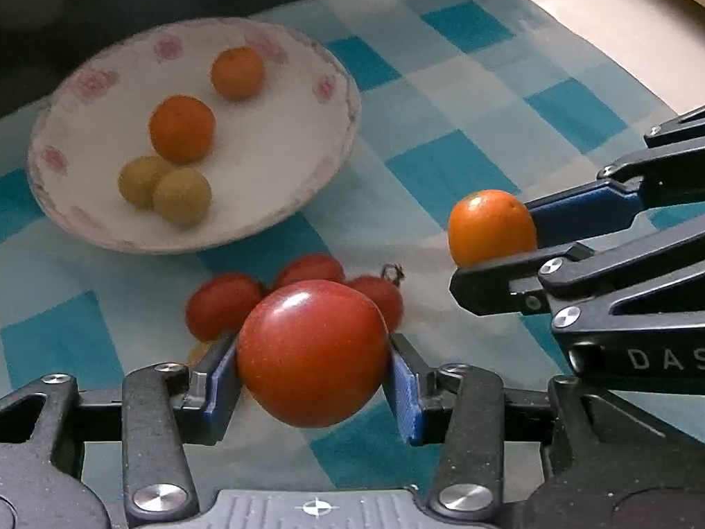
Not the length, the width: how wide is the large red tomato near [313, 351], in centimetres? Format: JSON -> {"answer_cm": 4.0}
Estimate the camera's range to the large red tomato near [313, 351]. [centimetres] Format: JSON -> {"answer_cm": 12.5}
